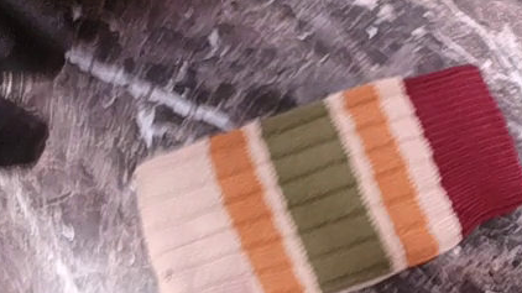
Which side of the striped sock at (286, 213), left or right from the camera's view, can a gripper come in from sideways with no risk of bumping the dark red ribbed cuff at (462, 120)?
Left.
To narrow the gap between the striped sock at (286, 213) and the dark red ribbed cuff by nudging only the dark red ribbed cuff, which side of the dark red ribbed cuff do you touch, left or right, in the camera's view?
Right.
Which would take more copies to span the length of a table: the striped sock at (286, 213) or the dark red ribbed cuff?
The dark red ribbed cuff.
